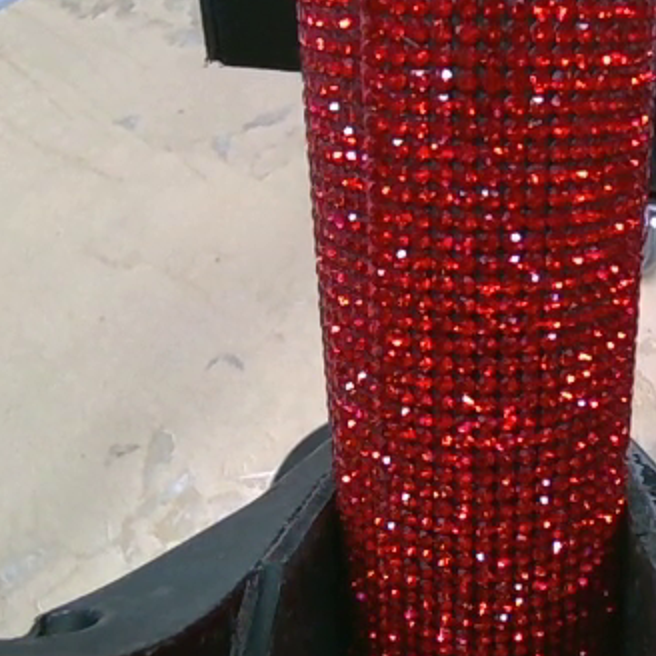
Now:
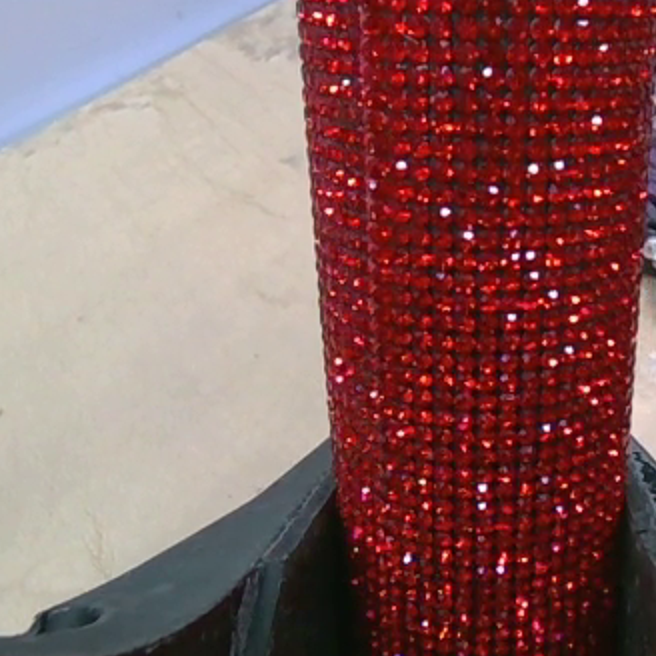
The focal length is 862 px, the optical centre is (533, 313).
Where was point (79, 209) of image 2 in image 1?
out of view
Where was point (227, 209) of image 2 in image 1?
[59, 173]
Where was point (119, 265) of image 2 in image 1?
out of view
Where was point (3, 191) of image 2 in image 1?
out of view
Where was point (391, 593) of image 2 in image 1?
on the gripper
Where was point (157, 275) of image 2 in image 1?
out of view
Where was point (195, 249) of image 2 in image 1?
[28, 215]
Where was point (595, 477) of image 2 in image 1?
on the gripper
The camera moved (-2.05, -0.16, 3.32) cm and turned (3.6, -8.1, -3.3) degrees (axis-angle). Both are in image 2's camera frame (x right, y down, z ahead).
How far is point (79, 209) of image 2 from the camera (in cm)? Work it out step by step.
In image 1: out of view, so can't triangulate
Estimated depth ≈ 55.9 cm
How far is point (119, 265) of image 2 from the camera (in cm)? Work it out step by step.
In image 1: out of view, so can't triangulate
Estimated depth ≈ 52.3 cm
